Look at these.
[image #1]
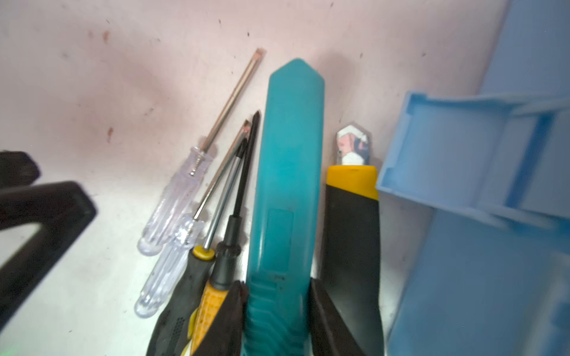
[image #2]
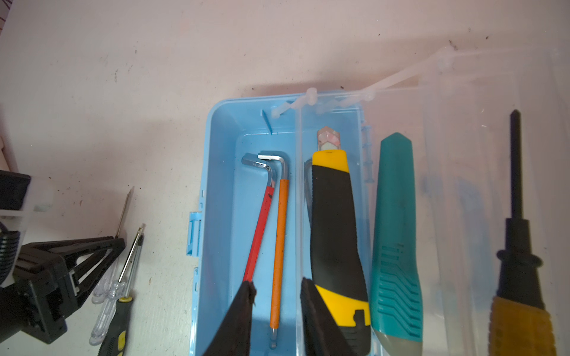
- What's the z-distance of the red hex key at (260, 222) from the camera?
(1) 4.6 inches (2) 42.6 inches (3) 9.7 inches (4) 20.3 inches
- (3) 9.7 inches
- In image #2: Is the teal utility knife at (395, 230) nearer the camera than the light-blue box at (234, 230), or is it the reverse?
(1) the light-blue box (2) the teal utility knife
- (2) the teal utility knife
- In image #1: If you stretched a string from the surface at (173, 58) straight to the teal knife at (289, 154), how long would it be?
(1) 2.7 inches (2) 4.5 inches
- (2) 4.5 inches
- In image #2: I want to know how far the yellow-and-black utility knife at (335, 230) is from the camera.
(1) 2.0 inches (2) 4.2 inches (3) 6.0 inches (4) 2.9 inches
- (3) 6.0 inches
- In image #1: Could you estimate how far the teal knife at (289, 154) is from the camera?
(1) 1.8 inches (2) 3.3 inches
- (2) 3.3 inches
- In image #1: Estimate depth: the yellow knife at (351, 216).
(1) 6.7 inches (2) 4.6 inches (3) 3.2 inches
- (2) 4.6 inches
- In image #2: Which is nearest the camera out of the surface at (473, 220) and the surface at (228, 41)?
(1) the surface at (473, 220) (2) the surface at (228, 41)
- (1) the surface at (473, 220)
